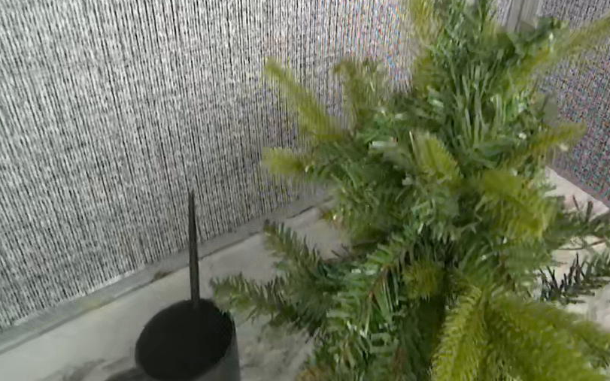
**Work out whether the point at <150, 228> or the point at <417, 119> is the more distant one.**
point at <150, 228>

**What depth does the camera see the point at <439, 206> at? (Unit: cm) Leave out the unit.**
25.9

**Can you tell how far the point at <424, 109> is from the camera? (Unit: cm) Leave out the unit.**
29.9

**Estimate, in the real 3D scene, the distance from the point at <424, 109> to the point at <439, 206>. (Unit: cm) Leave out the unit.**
6.7

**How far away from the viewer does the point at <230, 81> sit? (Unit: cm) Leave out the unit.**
59.6

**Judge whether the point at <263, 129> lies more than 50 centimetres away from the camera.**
Yes

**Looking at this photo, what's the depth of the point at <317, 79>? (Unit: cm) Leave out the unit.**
66.3

